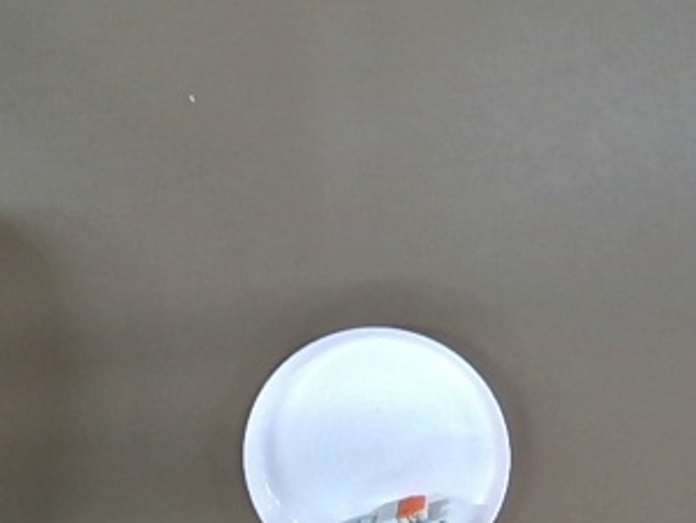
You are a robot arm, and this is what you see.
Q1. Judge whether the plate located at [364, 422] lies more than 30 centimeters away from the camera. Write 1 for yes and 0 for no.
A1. 1

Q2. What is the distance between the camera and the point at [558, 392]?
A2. 61.1 centimeters

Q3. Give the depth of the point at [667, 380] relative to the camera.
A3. 59.9 centimeters

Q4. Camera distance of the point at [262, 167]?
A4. 63.1 centimeters

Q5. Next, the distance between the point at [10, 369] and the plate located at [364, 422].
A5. 25.6 centimeters

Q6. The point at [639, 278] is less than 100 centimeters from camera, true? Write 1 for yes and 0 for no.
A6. 1

